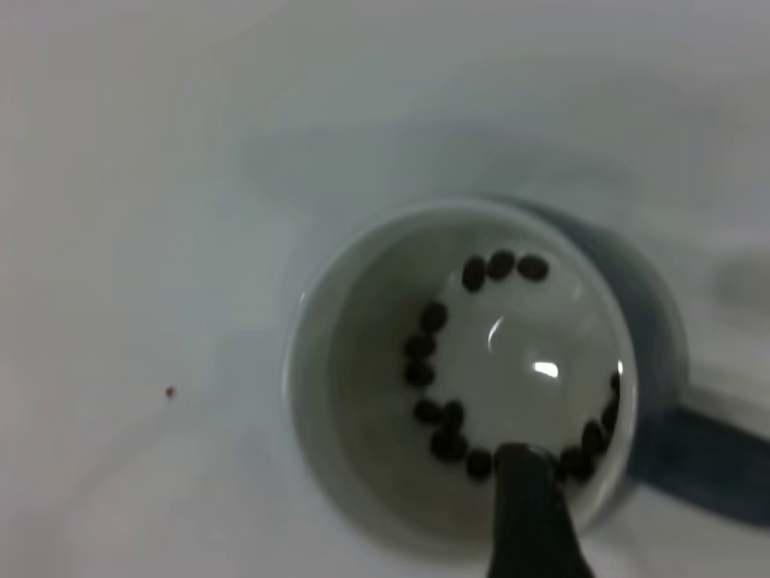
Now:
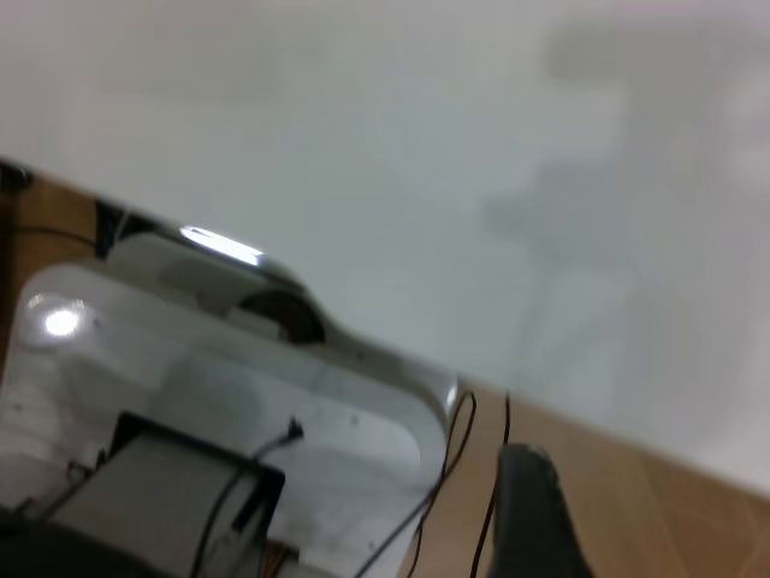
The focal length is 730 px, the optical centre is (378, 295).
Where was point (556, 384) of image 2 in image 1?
out of view
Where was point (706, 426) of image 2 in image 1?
out of view
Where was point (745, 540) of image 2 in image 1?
out of view
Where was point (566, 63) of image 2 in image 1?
out of view
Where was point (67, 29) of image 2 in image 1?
out of view
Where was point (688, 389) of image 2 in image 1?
out of view
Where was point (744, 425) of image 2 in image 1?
out of view
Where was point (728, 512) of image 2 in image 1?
out of view
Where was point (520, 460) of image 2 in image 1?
on the gripper
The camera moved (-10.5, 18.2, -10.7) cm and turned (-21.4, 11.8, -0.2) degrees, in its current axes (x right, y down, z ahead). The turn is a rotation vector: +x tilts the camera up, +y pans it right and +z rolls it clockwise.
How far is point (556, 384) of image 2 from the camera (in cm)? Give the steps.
Same point in image 1: out of view, so can't triangulate
Estimated depth ≈ 46.1 cm
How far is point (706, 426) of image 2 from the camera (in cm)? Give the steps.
Same point in image 1: out of view, so can't triangulate
Estimated depth ≈ 45.1 cm
